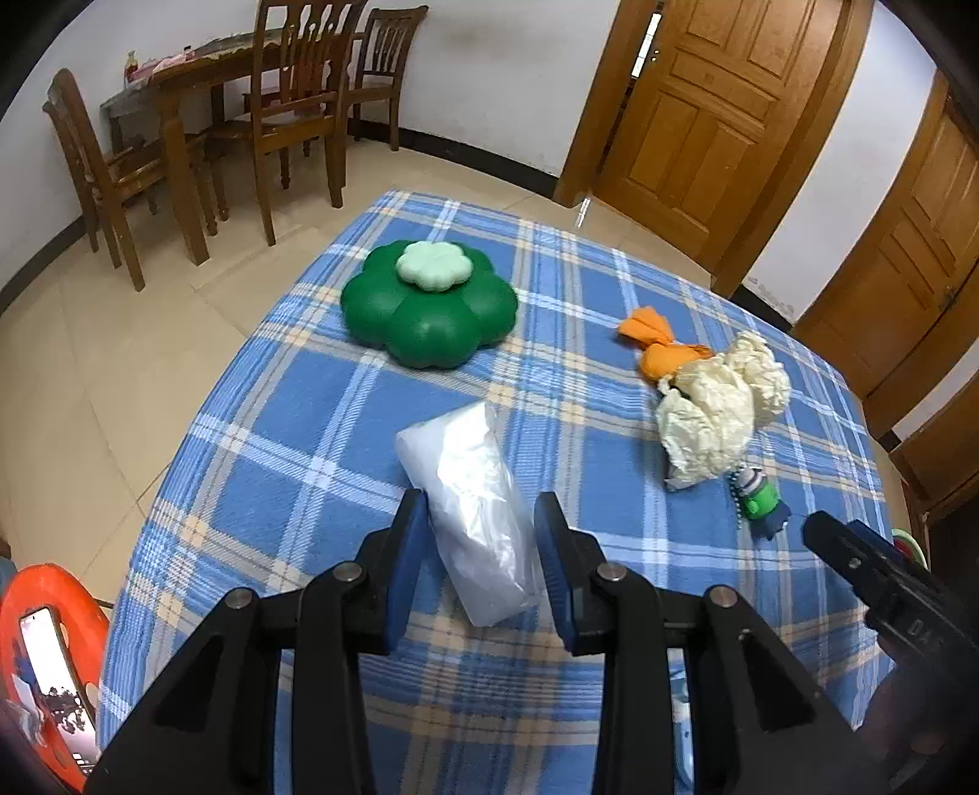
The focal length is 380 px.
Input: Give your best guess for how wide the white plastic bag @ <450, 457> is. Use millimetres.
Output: 31 millimetres
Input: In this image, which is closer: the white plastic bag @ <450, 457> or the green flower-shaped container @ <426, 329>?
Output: the white plastic bag
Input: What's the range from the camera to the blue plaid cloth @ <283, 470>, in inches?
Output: 5.6 inches
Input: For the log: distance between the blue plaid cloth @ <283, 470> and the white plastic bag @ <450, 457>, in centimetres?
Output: 7.9 centimetres
